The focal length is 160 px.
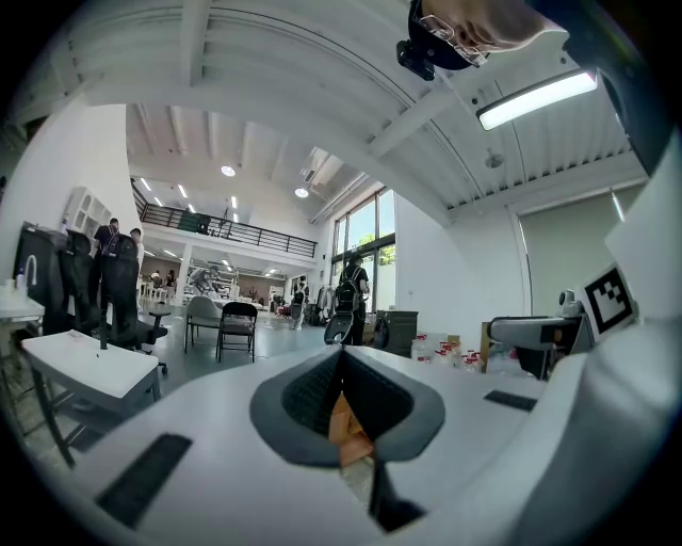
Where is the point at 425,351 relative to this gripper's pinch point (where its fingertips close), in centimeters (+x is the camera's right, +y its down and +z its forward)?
(111.0, 100.4, 169.7)

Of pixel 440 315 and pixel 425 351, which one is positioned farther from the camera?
pixel 440 315

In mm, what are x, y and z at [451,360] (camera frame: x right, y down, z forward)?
(1243, 1014, 1433)

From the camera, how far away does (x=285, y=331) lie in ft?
13.111

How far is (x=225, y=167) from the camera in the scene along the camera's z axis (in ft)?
13.611

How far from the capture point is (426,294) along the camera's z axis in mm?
2709

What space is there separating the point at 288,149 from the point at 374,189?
3.039 meters

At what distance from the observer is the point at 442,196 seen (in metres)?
2.170

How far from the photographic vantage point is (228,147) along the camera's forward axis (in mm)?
4054

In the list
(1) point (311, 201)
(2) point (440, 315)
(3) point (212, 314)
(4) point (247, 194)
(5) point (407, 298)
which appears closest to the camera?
(3) point (212, 314)

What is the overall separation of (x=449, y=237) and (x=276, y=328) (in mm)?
4596

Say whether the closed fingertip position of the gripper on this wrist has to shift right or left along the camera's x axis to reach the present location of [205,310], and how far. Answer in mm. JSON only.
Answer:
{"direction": "left", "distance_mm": 1661}

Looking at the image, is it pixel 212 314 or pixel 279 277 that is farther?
pixel 279 277

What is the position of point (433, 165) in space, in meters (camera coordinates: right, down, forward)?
(1.163, -1.298, 1.621)

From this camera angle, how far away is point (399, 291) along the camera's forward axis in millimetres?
3256

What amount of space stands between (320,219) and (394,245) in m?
4.085

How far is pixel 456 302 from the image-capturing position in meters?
2.222

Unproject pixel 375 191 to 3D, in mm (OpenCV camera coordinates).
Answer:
(1181, -2584, 4884)

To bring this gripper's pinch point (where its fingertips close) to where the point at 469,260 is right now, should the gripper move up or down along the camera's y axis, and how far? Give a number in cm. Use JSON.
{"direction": "up", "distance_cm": 20.1}

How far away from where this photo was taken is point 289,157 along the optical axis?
14.889 ft

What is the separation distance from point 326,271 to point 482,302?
5205mm

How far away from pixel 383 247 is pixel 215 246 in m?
5.713

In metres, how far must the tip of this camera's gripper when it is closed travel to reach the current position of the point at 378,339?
2.620

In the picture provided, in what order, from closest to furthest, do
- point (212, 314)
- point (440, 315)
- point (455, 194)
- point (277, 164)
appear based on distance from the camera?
point (212, 314) → point (455, 194) → point (440, 315) → point (277, 164)

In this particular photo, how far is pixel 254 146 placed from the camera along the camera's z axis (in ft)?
13.537

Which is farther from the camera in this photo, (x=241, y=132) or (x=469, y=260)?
(x=241, y=132)

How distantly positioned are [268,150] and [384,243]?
486.1 cm
